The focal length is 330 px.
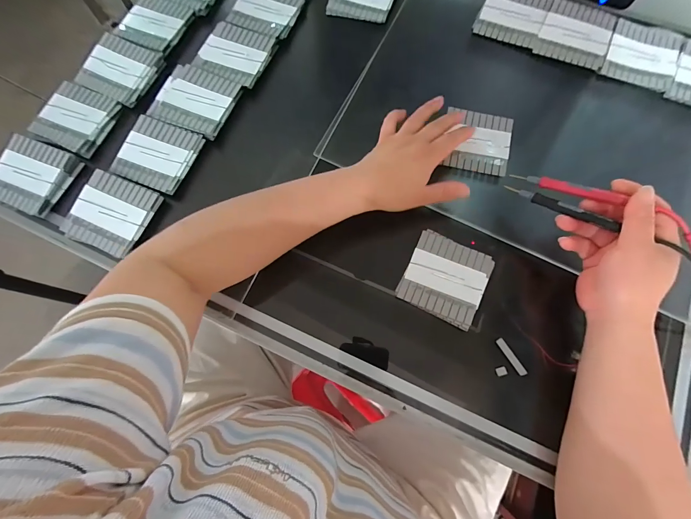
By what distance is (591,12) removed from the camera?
396mm

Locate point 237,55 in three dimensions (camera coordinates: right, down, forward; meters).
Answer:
(-0.131, -0.247, 0.398)

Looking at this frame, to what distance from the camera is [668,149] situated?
393 millimetres

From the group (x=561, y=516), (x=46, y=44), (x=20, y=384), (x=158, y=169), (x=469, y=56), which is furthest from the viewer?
(x=46, y=44)

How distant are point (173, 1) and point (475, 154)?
0.434 metres

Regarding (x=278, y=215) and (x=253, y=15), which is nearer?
(x=278, y=215)

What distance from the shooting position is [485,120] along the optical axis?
381 mm

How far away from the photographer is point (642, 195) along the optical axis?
0.269 metres

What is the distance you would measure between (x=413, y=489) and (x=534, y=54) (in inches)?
21.73

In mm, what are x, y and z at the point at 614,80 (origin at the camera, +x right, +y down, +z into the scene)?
(319, -212, 389)

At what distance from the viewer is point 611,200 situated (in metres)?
0.287

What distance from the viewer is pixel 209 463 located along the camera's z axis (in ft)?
0.690

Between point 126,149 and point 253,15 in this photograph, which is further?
point 253,15

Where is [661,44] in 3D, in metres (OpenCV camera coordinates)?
(0.369, -0.250, 0.384)

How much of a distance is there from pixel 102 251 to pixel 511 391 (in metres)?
0.930

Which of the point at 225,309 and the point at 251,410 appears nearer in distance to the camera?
the point at 225,309

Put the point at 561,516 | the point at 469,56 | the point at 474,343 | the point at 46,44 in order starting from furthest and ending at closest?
1. the point at 46,44
2. the point at 474,343
3. the point at 469,56
4. the point at 561,516

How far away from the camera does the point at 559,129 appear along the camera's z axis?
410 mm

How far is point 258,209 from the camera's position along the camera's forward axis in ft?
0.986

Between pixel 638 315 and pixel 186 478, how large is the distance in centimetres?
33.6

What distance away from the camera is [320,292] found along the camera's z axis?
3.138 ft

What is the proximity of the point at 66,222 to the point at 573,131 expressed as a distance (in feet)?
1.940

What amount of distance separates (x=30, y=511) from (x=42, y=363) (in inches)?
3.33
